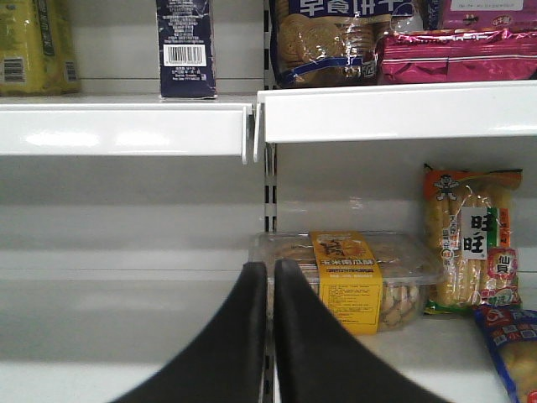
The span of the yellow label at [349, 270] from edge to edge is 7.4 centimetres.
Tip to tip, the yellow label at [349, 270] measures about 14.8 centimetres.
